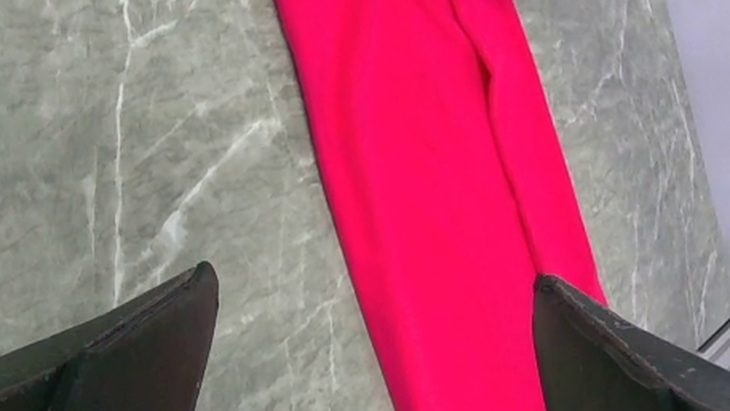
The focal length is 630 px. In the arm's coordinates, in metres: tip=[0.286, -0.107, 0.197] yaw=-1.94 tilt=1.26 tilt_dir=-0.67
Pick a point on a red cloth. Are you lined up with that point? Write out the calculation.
Red cloth: pixel (440, 154)
Going straight down, the gripper lands at: (109, 325)
Gap right in the image: about 0.211 m
Gap up in the image: about 0.135 m
Image right, in the arm's axes = (cos(yaw), sin(yaw)) = (cos(-1.94), sin(-1.94)) = (-0.361, -0.933)
Image up, in the arm's axes = (-sin(yaw), cos(yaw)) = (0.933, -0.361)
Move = gap right * image right + gap up * image up = 0.211 * (-0.361, -0.933) + 0.135 * (0.933, -0.361) = (0.050, -0.246) m
Goal = tip + move = (0.286, -0.107) + (0.050, -0.246) = (0.336, -0.353) m
Length of the move = sqrt(0.050^2 + (-0.246)^2) = 0.251 m
Lined up (within 0.02 m)? 0.251 >= 0.02, so no
